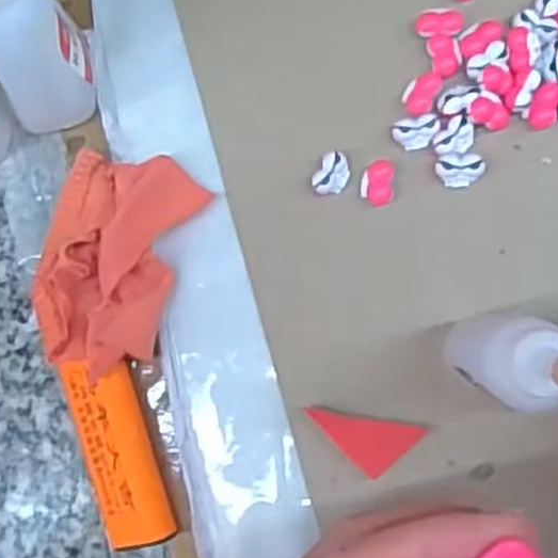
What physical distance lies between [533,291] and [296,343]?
0.078 metres

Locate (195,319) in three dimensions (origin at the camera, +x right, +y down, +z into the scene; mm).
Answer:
(-28, 13, 265)

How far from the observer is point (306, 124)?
26.9 cm

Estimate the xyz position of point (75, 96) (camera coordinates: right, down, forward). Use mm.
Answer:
(-69, -61, 265)

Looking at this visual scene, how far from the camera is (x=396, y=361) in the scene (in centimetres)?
26.0

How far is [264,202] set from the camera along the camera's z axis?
0.871ft

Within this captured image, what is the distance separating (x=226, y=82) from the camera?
0.275m

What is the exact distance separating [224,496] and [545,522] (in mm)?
99

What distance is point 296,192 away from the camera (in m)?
0.265

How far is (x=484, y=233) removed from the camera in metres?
0.261

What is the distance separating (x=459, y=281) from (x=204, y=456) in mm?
100

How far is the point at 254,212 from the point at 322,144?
3.2 cm

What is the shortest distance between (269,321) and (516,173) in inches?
3.64

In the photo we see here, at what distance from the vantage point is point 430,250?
0.859 feet

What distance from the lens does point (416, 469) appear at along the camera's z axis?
0.254m

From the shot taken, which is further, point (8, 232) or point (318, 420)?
point (8, 232)

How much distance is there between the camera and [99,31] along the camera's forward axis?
0.285 metres

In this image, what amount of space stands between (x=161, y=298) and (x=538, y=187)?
12.6 centimetres

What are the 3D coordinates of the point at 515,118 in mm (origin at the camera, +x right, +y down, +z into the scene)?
(75, -51, 261)
